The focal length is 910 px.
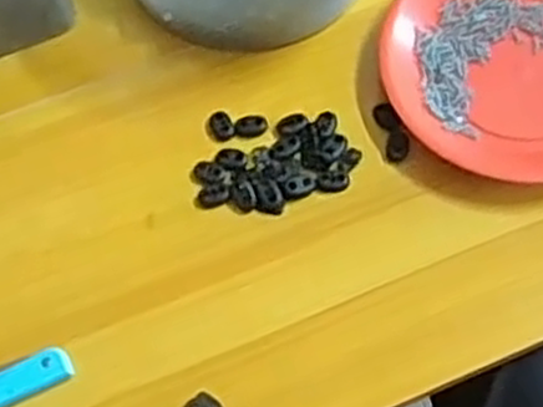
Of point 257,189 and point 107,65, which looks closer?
point 257,189

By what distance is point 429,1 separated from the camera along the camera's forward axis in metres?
0.662

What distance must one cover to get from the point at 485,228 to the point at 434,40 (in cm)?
14.2

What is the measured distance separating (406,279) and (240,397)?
0.449ft

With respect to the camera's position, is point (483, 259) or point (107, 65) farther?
point (107, 65)

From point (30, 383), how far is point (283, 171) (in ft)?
0.680

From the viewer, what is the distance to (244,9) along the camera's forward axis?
64.4 centimetres

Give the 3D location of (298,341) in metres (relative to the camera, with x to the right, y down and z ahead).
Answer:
(0.019, 0.094, 0.618)

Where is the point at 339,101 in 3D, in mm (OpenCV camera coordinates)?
(49, -72, 650)

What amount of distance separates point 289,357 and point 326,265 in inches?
2.66

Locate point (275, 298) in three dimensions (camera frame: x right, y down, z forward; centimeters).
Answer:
(0.4, 6.3, 61.4)

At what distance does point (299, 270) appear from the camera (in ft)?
2.016

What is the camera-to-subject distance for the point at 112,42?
0.692 metres

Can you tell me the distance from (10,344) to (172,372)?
102 millimetres

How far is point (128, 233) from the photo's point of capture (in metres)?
0.623

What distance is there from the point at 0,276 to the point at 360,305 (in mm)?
235

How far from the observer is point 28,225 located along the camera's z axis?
638mm

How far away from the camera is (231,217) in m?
0.612

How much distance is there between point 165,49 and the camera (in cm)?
68.8

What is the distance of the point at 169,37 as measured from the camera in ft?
2.261
